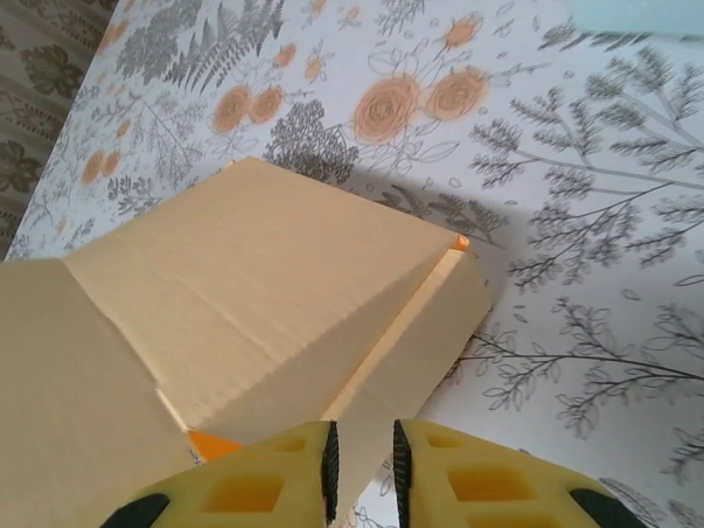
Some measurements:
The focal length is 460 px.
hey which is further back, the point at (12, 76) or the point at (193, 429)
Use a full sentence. Checking the point at (12, 76) against the point at (193, 429), the farther from the camera turns out to be the point at (12, 76).
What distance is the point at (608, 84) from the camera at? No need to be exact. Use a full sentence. In camera coordinates, the point at (608, 84) has a depth of 179 mm.
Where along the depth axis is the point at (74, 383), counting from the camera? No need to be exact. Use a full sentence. The estimated depth of the point at (74, 383) from the camera is 136 mm.
